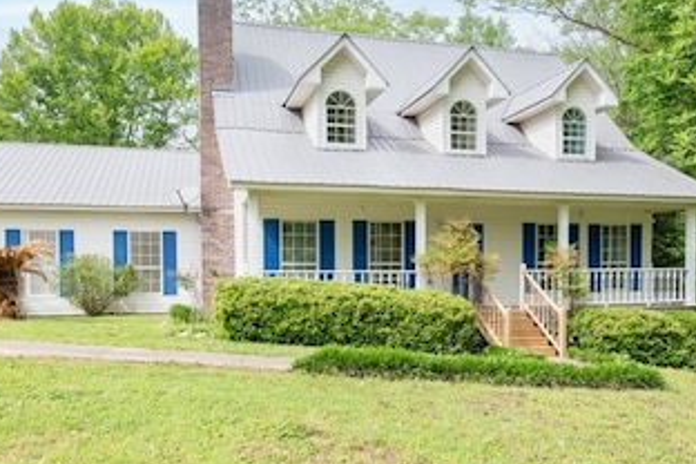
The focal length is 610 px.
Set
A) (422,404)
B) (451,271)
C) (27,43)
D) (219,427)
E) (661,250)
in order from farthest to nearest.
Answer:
(27,43)
(661,250)
(451,271)
(422,404)
(219,427)

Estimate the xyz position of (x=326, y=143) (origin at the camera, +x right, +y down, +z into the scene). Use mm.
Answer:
(-492, -2028, 14798)

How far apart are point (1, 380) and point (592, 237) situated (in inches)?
576

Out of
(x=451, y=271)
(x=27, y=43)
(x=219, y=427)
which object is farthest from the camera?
(x=27, y=43)

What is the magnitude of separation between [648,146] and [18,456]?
1870 cm

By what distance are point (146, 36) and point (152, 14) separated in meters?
1.38

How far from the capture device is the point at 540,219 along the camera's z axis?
16273 millimetres

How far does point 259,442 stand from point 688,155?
1694 cm

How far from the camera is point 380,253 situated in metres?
15.4

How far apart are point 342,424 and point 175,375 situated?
113 inches

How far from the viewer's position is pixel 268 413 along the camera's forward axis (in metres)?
6.54

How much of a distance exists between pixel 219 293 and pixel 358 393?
4.62 metres

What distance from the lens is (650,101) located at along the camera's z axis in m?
18.4

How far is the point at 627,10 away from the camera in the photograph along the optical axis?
1913 cm

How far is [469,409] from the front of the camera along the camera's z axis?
24.4ft

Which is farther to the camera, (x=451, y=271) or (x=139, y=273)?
(x=139, y=273)

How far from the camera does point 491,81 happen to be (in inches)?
616

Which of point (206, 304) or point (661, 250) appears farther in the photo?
point (661, 250)

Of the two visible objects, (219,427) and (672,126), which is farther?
(672,126)

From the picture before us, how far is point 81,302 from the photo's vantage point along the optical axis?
16292 mm

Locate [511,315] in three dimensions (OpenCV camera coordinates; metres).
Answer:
(3.62, 1.89, 13.16)

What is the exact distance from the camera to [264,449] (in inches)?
219

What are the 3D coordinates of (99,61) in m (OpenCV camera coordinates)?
(-13.75, -9.24, 35.00)
